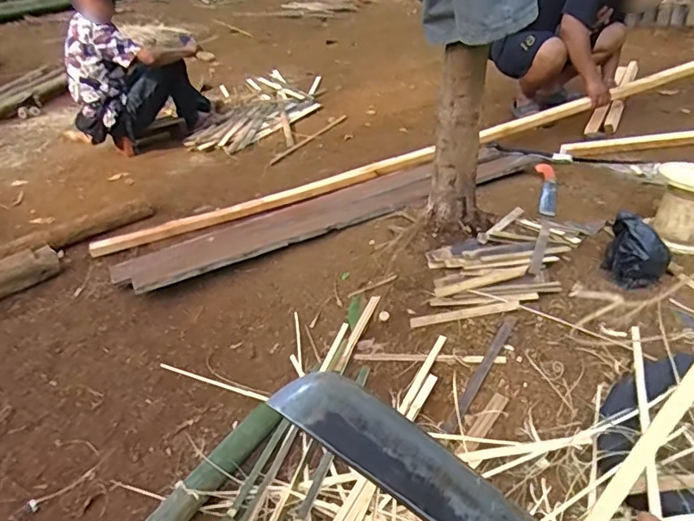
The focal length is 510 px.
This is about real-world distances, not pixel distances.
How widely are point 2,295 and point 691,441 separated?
1.845 m

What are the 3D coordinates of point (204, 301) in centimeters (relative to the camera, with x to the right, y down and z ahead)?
(-40.5, 11.7, 146.2)

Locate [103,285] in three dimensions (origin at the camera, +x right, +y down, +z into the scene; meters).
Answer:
(-0.788, 0.081, 1.662)

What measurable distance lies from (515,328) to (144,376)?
88.4cm

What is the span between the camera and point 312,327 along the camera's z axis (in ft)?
4.199

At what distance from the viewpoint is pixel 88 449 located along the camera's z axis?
42.96 inches

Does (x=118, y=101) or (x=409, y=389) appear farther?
(x=118, y=101)

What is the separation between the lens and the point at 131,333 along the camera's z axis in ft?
4.537

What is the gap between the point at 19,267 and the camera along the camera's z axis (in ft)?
5.457

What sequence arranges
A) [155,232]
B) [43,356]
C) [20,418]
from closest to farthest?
[20,418], [43,356], [155,232]

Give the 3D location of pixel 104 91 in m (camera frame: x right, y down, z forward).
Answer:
(-1.075, -0.750, 2.275)

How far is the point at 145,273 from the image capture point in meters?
1.572

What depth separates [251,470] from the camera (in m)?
0.983

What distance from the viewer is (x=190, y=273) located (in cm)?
148.3

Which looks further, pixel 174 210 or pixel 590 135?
pixel 590 135

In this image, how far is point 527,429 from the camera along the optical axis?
98.9cm

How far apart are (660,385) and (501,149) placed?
1266mm

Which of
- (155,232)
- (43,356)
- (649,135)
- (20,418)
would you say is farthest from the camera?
(649,135)

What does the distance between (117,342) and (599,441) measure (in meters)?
1.155

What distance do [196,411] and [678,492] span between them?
923mm

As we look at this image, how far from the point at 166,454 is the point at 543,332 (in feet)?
2.761

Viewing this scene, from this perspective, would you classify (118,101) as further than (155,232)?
Yes

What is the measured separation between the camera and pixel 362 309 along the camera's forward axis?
1.297 metres
